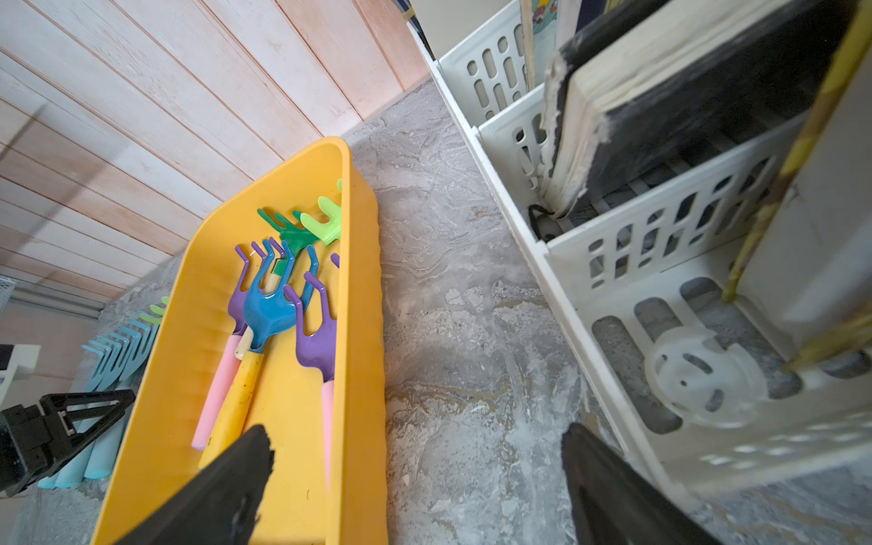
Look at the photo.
Distance between end-effector fingertips and the storage box seen at x=364, y=330?
a) 0.015 m
b) 0.125 m
c) 0.062 m
d) 0.031 m
b)
